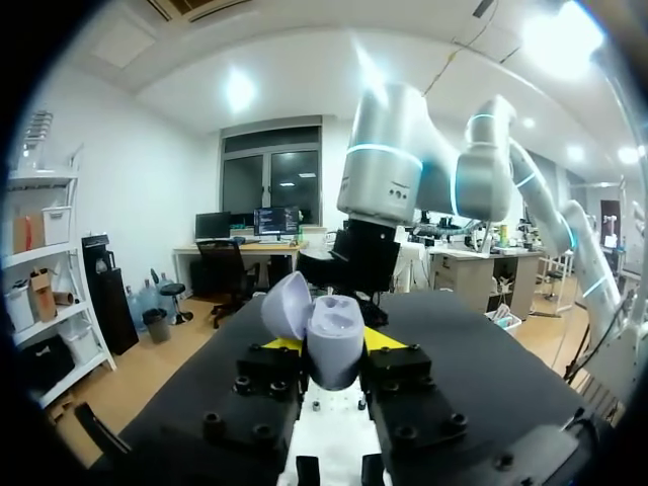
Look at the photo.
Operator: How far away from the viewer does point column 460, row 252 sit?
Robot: ~1.43 m
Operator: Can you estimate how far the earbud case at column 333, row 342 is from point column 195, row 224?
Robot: ~3.03 m
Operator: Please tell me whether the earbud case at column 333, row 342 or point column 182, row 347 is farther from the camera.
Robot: point column 182, row 347
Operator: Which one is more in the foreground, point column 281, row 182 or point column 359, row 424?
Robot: point column 359, row 424
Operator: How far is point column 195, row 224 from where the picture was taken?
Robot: ~2.44 m
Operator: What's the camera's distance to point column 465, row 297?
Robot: ~1.33 m
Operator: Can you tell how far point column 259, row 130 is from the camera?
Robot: ~2.77 m
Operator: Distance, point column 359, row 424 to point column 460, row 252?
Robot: ~1.57 m
